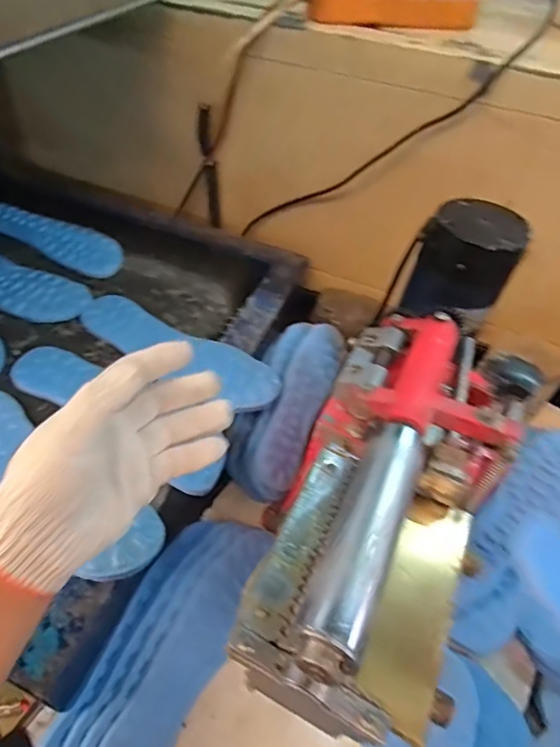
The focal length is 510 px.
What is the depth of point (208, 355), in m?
0.585
